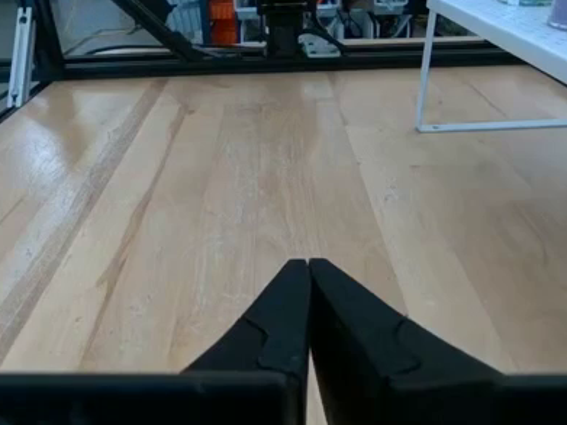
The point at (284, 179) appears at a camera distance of 427 millimeters.
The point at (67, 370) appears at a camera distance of 253 millimeters.
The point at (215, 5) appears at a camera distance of 2486 millimeters.
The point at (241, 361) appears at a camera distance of 61 millimeters.
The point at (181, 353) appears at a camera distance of 264 millimeters.
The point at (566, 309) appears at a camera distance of 290 millimeters.
